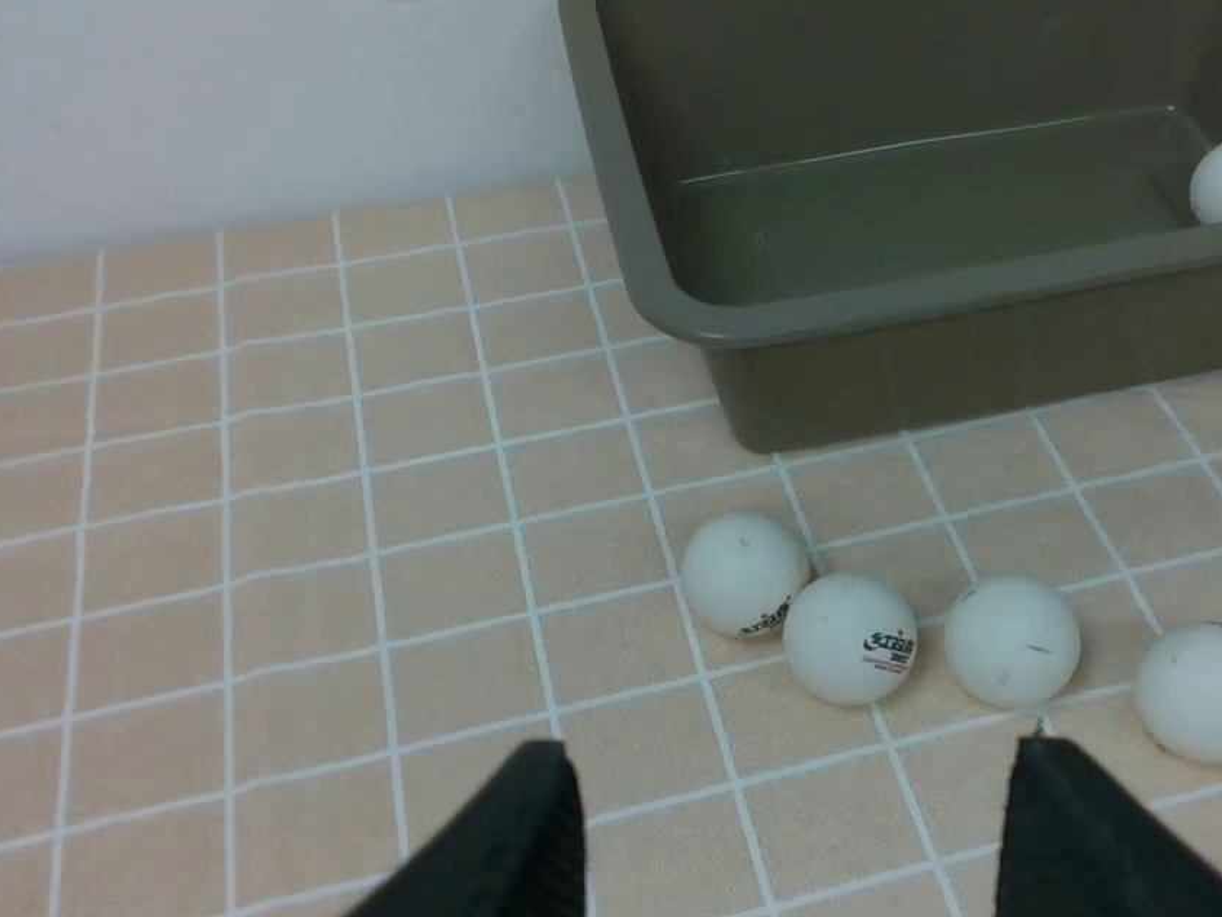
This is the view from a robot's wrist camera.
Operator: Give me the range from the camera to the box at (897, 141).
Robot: 58.3 centimeters.
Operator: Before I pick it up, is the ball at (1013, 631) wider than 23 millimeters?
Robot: Yes.
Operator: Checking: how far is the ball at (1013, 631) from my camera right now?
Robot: 37.5 centimeters.
